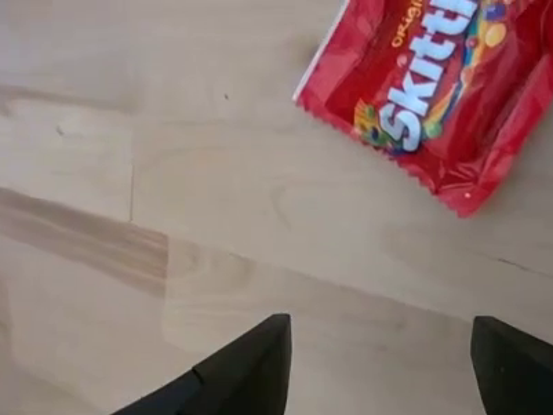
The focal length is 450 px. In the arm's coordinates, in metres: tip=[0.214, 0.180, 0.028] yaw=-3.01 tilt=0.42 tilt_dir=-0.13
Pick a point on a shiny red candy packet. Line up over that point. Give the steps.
Shiny red candy packet: pixel (432, 77)
Spot straight below the gripper: (420, 283)
Error right in the picture ~ 0.002 m
Error up in the picture ~ 0.060 m
Picture right, in the arm's axes = (cos(yaw), sin(yaw)) = (cos(-3.01), sin(-3.01)) = (-0.991, -0.131)
Picture up, in the arm's axes = (-sin(yaw), cos(yaw)) = (0.131, -0.991)
Move = error right * picture right + error up * picture up = 0.002 * (-0.991, -0.131) + 0.060 * (0.131, -0.991) = (0.006, -0.060) m
New position = tip + move = (0.214, 0.180) + (0.006, -0.060) = (0.220, 0.120) m
Length of the move = sqrt(0.006**2 + (-0.060)**2) = 0.060 m
Lined up before moving (within 0.02 m)? 0.060 >= 0.02, so no
